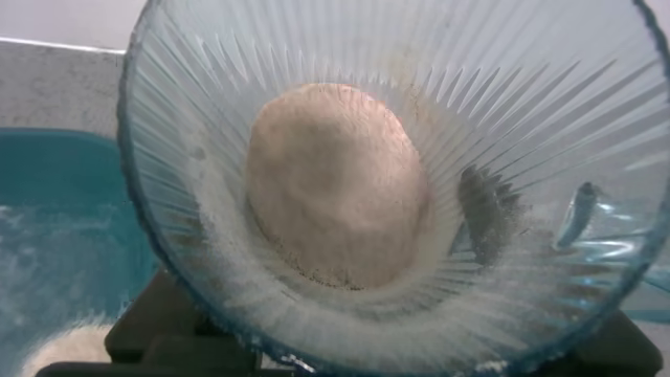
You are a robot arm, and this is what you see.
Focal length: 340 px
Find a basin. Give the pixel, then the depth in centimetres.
column 58, row 179, 23.8 cm

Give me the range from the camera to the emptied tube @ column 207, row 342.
not in frame

